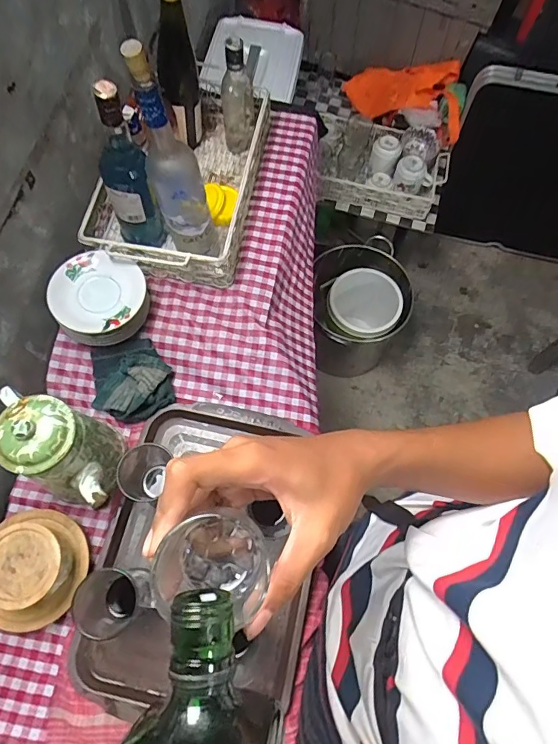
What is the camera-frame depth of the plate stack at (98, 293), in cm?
76.0
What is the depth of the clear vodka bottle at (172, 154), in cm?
65.5
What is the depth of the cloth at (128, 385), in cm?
75.5
